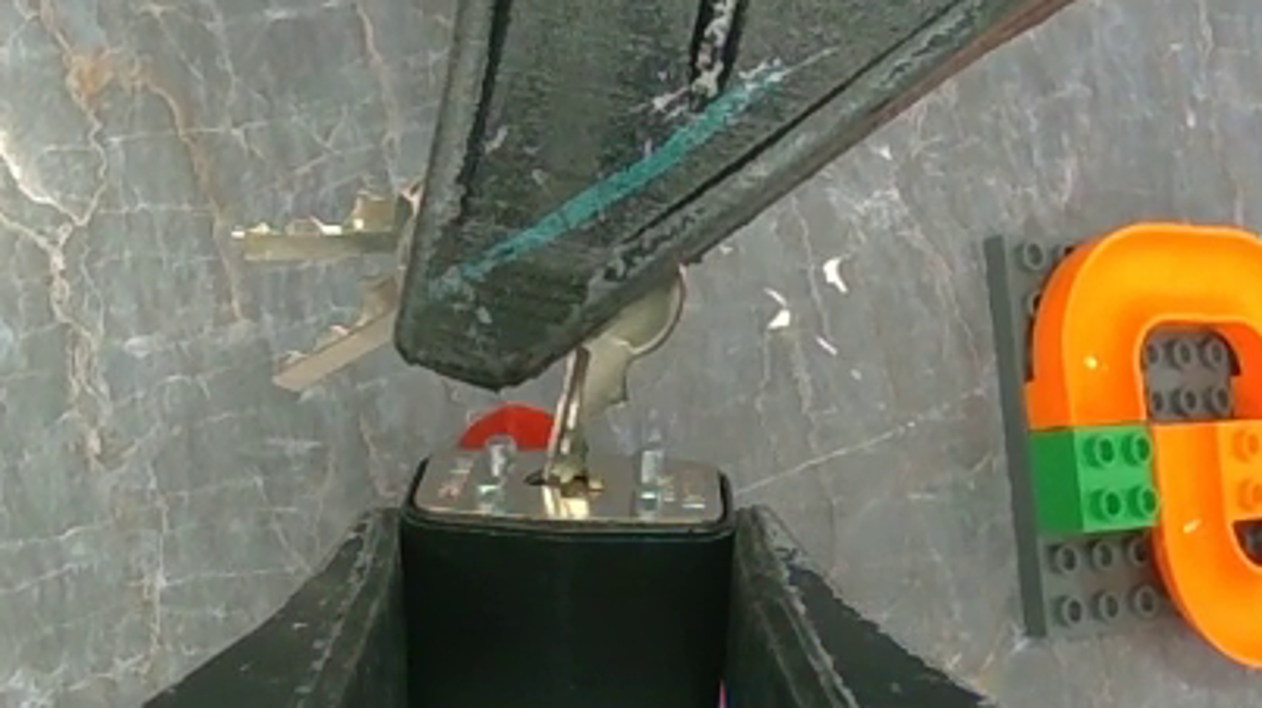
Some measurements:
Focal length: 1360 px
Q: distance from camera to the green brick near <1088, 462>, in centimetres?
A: 40.6cm.
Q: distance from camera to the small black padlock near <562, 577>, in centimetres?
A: 13.3cm.
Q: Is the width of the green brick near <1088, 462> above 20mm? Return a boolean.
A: True
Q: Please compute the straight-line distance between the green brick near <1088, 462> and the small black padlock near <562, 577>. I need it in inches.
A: 12.3in.
